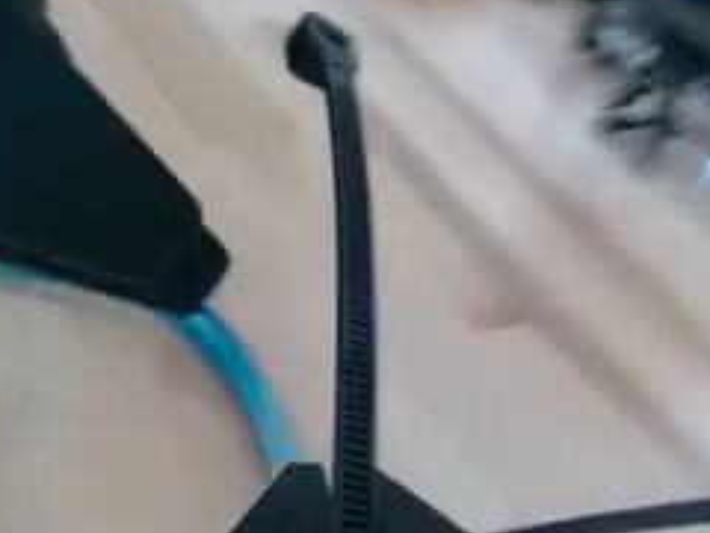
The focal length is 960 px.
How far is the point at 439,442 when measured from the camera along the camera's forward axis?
246 mm

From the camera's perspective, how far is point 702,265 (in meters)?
0.353

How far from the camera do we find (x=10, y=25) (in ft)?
0.343

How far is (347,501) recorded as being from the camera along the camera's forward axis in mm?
92

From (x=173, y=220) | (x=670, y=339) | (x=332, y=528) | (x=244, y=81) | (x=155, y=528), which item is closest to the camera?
(x=332, y=528)

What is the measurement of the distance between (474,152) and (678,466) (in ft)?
0.484

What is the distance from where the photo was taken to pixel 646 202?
14.87 inches

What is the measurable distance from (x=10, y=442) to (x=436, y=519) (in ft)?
0.478

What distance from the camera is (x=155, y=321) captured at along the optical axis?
25.0 cm

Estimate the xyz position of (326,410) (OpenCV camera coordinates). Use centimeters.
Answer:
(-0.8, 3.7, 24.4)

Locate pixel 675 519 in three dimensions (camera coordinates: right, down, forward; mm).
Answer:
(81, 65, 251)

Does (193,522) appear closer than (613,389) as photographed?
Yes

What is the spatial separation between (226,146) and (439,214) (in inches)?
2.97

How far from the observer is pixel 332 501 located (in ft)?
0.302

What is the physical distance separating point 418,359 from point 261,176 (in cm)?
8.8

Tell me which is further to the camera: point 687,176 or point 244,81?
point 687,176

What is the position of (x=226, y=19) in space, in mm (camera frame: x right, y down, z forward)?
(-54, -101, 398)

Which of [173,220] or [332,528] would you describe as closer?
[332,528]

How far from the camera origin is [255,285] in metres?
0.273

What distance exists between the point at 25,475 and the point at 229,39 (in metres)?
0.230

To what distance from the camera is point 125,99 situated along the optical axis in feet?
1.085

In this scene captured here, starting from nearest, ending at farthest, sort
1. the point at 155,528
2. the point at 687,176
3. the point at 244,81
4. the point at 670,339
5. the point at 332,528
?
the point at 332,528 → the point at 155,528 → the point at 670,339 → the point at 244,81 → the point at 687,176
